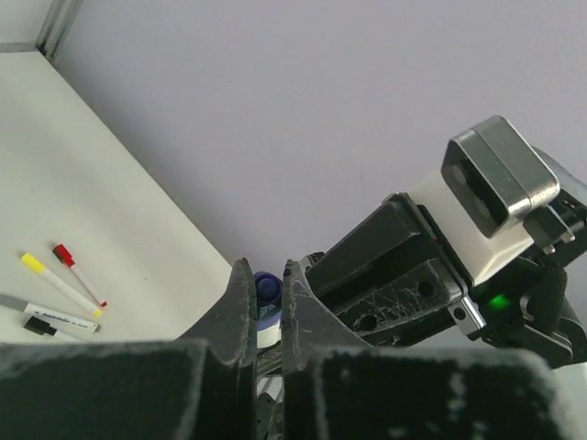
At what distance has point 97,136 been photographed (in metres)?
0.658

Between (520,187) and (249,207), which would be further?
(249,207)

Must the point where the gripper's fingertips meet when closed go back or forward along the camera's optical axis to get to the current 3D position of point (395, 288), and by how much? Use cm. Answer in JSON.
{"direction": "forward", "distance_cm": 4.0}

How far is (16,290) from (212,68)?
453mm

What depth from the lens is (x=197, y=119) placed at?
0.725m

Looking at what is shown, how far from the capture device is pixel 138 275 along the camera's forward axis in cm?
57.5

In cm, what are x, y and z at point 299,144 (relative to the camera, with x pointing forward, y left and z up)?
(67.7, -0.9, 12.9)

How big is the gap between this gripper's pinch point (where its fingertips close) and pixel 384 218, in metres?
0.072

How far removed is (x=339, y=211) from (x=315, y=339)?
24.73 inches

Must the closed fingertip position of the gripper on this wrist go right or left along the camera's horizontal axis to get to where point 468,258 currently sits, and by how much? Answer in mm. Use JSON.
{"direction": "right", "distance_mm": 88}

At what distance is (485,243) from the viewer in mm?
180

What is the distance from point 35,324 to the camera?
441mm

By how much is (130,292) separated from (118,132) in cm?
39.8

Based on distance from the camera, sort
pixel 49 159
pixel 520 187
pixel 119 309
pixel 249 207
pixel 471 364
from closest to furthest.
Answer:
pixel 471 364 < pixel 520 187 < pixel 119 309 < pixel 49 159 < pixel 249 207

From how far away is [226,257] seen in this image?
77.6cm

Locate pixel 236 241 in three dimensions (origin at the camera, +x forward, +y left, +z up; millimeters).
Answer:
(808, 119, -44)

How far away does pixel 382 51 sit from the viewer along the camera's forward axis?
0.574 metres

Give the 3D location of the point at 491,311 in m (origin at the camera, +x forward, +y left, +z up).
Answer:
(0.271, -0.134, -0.062)

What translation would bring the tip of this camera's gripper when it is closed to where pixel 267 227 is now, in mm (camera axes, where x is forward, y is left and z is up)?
(618, 44, 3)

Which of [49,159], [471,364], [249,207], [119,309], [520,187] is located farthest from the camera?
[249,207]

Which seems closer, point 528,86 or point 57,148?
point 528,86

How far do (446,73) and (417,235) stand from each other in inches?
17.86

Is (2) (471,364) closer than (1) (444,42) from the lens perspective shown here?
Yes

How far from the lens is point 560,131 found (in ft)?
1.769

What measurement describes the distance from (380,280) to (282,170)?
0.530 metres

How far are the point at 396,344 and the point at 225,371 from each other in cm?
17.2

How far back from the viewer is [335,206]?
700mm
